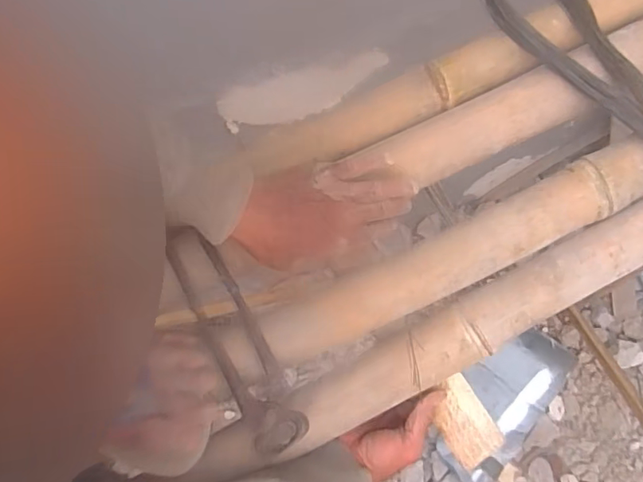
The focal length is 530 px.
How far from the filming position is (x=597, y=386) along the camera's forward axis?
2.074 meters

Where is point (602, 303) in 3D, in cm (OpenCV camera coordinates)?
(125.2, 27.7, 219.2)

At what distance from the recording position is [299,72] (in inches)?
40.12

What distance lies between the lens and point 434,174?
0.520 m

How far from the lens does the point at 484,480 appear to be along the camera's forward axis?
205.6 centimetres

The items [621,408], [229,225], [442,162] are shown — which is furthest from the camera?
[621,408]

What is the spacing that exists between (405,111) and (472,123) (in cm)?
7.1

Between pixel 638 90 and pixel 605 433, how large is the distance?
1.977 meters

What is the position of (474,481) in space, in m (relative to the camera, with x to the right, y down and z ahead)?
(0.610, 0.947, 2.048)

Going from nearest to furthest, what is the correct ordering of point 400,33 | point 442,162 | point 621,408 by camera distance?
point 442,162 → point 400,33 → point 621,408

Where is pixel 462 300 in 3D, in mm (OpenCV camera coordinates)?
(138, 58, 500)

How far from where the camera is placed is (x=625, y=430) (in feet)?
6.468

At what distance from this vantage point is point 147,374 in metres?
0.494

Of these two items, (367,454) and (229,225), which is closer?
(229,225)

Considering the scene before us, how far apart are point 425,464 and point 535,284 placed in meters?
1.893

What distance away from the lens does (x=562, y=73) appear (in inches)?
19.18

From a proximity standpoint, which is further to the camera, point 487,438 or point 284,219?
point 487,438

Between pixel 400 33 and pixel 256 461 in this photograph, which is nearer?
pixel 256 461

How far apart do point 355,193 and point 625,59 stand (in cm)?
29.9

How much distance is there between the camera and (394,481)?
7.227ft

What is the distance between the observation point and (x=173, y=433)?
1.551ft

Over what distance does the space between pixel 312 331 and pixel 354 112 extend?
0.731 feet

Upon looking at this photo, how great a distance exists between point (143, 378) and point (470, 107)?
397 mm
